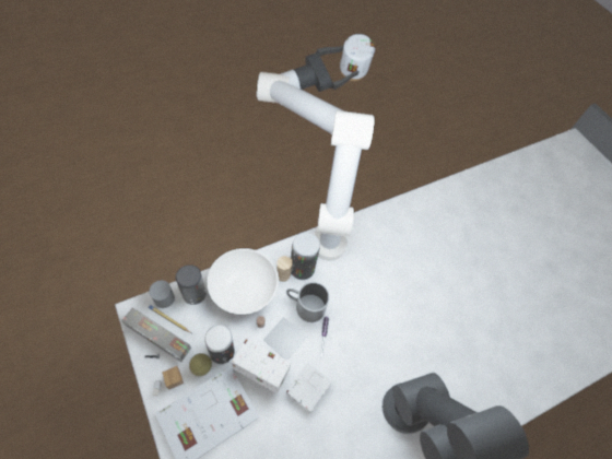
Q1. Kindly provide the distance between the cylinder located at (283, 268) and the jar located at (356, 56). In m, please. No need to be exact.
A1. Somewhere around 0.6 m.

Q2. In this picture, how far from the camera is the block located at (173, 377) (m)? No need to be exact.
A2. I'd say 1.1 m.

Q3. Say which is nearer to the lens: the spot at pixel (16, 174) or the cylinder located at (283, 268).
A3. The cylinder located at (283, 268), it seems.

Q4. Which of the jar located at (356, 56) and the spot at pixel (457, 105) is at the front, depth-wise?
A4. The nearer one is the jar located at (356, 56).

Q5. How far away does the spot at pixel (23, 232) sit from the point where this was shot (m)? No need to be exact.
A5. The spot at pixel (23, 232) sits about 2.0 m away.

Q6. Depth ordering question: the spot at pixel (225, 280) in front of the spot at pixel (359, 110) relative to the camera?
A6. yes

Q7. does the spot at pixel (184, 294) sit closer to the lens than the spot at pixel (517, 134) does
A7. yes

